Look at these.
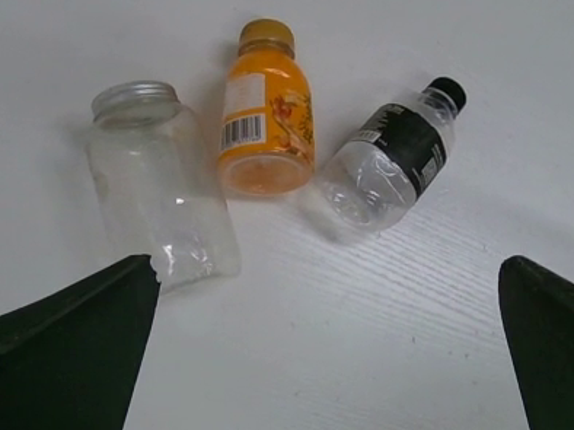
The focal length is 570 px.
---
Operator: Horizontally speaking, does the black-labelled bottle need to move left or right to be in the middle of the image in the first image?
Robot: left
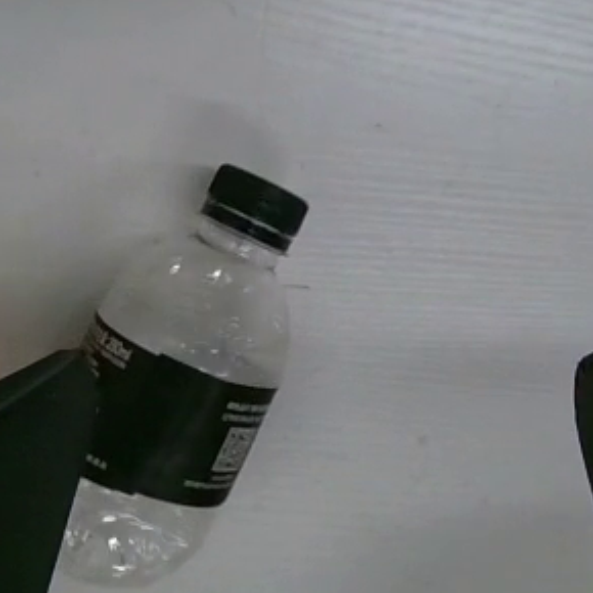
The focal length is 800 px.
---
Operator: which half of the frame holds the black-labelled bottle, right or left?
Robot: left
